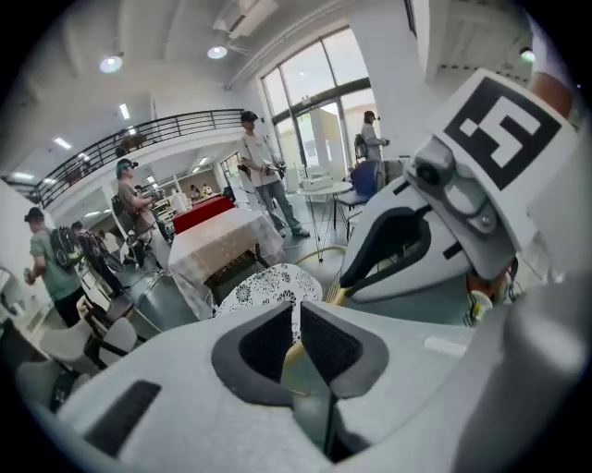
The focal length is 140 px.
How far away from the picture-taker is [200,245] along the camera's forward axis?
0.67 meters

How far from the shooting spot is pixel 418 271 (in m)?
0.08

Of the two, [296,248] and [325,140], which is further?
[325,140]

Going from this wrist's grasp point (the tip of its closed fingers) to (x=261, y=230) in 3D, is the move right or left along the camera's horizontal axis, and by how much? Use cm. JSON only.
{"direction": "left", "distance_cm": 23.1}

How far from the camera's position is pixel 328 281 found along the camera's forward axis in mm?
1112

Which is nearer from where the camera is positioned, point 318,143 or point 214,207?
point 214,207

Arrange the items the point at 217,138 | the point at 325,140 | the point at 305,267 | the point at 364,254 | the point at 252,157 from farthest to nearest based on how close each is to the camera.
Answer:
the point at 217,138
the point at 325,140
the point at 252,157
the point at 305,267
the point at 364,254

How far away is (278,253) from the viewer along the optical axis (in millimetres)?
1015

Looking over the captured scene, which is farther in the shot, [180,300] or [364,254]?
[180,300]

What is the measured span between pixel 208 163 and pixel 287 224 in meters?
4.78

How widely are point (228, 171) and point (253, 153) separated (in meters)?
3.91

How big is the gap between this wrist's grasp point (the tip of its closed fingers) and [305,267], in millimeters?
1252

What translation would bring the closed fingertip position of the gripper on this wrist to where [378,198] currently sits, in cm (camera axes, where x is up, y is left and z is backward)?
(8.7, -7.0, -0.9)

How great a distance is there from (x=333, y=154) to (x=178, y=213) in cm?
317.9

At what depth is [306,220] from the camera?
2350 millimetres

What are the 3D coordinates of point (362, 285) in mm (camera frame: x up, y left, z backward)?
(-44, -56, -109)

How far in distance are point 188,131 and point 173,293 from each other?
4820mm

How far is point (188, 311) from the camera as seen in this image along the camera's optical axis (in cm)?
103.9

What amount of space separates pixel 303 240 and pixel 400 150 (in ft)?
9.47

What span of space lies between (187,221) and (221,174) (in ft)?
14.19

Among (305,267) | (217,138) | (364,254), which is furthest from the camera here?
(217,138)

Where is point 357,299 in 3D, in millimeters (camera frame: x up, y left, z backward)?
(-58, -53, -110)

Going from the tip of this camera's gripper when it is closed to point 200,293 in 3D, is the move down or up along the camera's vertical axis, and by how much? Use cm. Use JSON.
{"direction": "down", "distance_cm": 30.2}

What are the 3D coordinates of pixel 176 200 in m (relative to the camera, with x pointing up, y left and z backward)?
(0.454, 1.615, -1.517)

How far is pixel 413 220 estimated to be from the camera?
0.304ft

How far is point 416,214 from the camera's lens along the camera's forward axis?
0.09 m

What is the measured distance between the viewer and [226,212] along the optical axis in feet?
3.88
